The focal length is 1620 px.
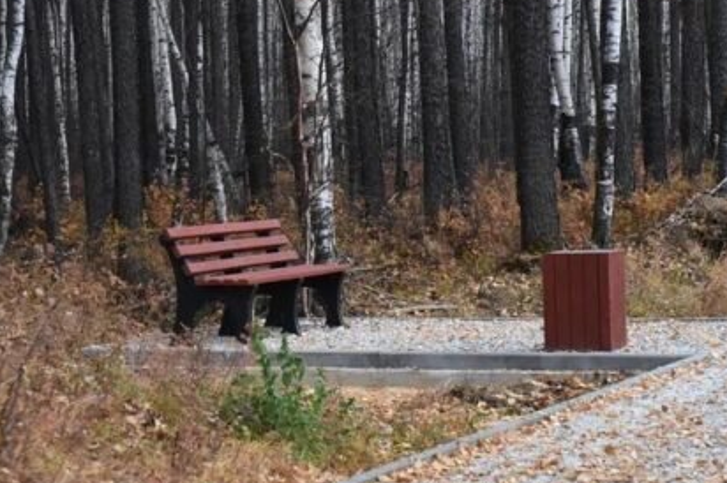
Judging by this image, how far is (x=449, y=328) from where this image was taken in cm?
1456

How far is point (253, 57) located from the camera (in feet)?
67.1

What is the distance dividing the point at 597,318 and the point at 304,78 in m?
4.32

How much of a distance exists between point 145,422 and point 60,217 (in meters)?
14.8

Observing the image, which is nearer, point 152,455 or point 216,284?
point 152,455

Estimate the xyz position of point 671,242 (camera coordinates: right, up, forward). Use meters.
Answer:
(3.45, -0.01, 18.29)

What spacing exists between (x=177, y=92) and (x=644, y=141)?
8708 millimetres

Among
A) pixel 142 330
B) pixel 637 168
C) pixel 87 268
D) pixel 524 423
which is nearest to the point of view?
pixel 524 423

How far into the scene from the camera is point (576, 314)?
40.9 feet

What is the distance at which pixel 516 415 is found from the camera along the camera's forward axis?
10830 millimetres

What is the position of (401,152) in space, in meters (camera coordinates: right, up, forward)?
(0.69, 1.64, 29.89)

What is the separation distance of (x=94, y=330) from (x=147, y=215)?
992 cm

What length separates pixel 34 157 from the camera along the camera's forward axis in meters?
25.8

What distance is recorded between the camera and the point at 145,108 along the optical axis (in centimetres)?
2329

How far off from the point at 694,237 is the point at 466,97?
273 inches

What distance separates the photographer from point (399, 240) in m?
19.0

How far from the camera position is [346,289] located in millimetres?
17059

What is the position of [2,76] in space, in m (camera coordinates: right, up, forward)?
(-4.07, 1.86, 18.17)

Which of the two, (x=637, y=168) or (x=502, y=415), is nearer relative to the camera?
(x=502, y=415)

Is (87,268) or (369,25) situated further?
(369,25)

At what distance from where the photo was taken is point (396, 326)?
48.4 ft

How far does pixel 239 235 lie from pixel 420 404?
3853 mm

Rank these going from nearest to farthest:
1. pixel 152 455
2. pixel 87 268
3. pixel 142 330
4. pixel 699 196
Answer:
pixel 152 455
pixel 142 330
pixel 87 268
pixel 699 196
